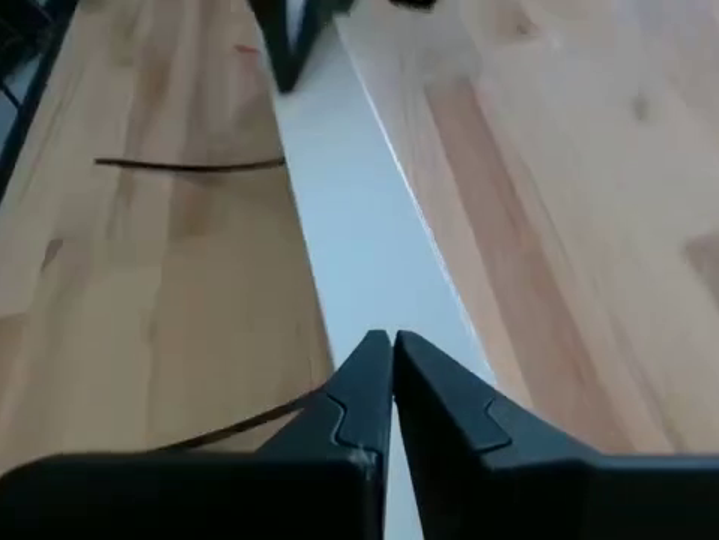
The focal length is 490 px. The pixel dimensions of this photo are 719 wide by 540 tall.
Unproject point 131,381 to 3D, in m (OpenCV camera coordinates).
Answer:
(-0.117, 0.057, 0.246)

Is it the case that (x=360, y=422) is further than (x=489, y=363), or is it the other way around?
(x=489, y=363)

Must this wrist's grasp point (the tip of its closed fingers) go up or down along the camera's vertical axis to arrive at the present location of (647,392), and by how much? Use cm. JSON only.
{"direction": "down", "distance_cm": 3.1}

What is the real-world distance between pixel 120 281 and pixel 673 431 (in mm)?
286

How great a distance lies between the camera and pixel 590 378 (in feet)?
0.669

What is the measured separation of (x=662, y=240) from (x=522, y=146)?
0.090m

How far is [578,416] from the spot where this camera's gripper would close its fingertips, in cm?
12.5

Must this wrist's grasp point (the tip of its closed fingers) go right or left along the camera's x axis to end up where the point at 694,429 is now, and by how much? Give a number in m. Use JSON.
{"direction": "right", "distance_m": 0.120}

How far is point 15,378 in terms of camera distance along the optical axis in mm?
261

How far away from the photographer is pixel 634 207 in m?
0.243

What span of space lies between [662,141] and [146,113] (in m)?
0.351

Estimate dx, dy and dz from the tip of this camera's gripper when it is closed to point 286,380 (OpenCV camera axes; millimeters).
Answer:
(-43, 34, 121)

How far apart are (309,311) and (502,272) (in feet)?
0.322

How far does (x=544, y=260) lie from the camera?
0.779 feet

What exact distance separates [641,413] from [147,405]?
0.726 ft

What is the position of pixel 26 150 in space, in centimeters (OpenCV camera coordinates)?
(-26.6, -9.5, 37.9)

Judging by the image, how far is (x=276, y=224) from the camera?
0.934ft

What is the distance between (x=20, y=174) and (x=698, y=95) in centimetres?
45.9

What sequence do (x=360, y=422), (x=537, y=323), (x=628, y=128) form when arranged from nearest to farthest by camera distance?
(x=360, y=422) → (x=537, y=323) → (x=628, y=128)

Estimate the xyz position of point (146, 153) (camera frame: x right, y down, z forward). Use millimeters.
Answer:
(-154, -84, 346)

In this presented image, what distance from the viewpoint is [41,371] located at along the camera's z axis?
26.0cm

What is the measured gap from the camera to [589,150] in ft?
0.880

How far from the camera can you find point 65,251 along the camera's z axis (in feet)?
1.011

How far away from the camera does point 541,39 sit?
325mm

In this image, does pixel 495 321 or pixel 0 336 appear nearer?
pixel 495 321

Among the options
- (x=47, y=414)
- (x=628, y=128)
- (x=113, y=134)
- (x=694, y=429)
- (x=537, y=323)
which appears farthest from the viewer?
(x=113, y=134)
